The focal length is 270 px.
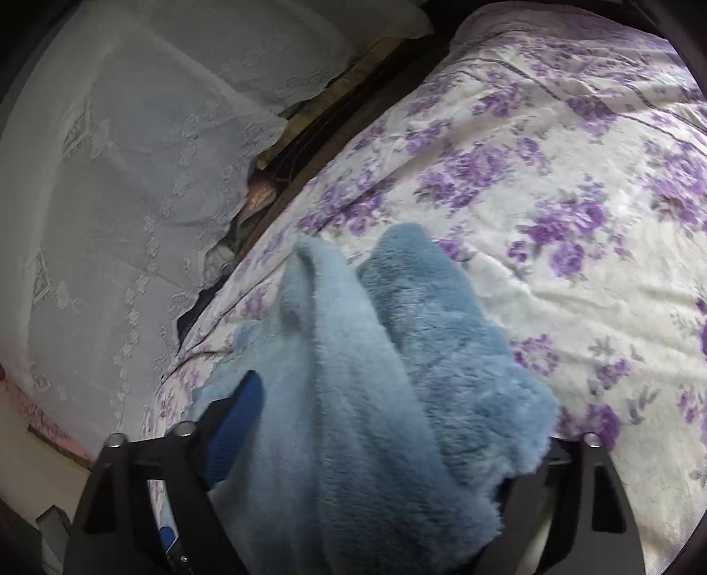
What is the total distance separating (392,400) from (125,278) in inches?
28.55

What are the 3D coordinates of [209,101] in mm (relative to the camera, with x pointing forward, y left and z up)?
(340, 266, 363)

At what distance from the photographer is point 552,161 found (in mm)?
109

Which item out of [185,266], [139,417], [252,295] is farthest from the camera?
[139,417]

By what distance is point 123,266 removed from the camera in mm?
478

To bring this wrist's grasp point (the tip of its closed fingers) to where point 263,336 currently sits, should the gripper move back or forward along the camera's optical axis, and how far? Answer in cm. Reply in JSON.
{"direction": "forward", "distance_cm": 5.9}

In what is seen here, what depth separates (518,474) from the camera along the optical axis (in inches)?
1.90

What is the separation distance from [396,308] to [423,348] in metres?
0.020

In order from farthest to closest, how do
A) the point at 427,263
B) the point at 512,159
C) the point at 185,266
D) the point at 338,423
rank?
the point at 185,266, the point at 512,159, the point at 427,263, the point at 338,423

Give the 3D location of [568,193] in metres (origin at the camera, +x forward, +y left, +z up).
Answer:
(0.094, -0.103, 0.052)

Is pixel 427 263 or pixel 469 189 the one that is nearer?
pixel 427 263

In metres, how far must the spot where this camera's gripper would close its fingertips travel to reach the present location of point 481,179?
0.138

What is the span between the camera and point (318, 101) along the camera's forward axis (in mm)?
413

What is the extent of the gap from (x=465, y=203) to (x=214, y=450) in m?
0.171

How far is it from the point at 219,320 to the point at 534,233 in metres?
0.372

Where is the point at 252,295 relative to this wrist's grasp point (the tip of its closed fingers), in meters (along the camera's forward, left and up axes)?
(0.155, 0.114, 0.043)

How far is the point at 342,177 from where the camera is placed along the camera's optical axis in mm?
241

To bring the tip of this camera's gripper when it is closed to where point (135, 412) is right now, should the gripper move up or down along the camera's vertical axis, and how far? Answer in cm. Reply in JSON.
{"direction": "down", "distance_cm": 34.0}

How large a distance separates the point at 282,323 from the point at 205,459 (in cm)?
11.1

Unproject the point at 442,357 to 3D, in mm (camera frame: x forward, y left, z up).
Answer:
(73, -25, -16)

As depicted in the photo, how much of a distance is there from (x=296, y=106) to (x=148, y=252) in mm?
450

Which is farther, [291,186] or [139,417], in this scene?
[139,417]

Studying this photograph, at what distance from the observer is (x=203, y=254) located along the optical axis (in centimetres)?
52.2

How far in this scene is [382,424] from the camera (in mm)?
65

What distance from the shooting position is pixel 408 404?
0.067 metres

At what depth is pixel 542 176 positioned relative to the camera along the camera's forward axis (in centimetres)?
11.1
